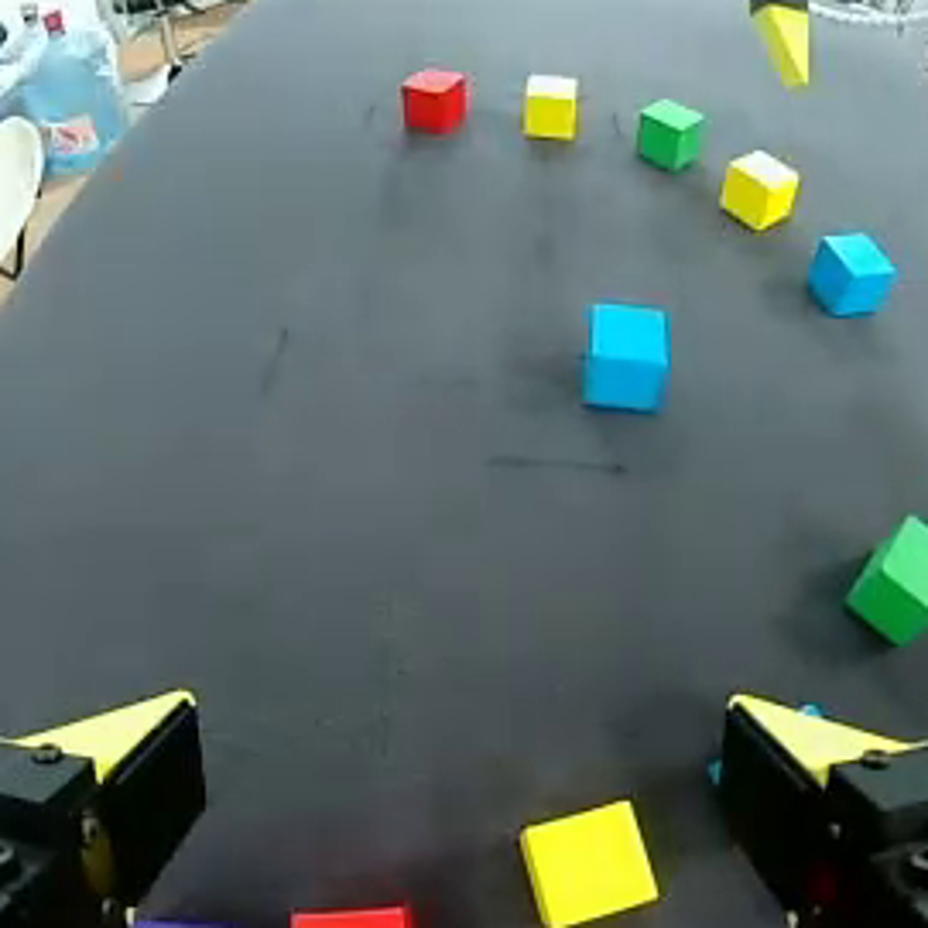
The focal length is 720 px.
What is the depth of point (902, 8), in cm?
179.5
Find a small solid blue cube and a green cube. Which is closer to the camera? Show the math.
Small solid blue cube: at (624, 361), depth: about 27.3 cm
Green cube: at (898, 597), depth: about 21.4 cm
Compare the depths: 21.4 < 27.3
Closer: green cube
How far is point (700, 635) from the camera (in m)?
0.236
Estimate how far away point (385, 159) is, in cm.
41.1
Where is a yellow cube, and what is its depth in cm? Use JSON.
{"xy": [587, 864], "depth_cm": 16.8}
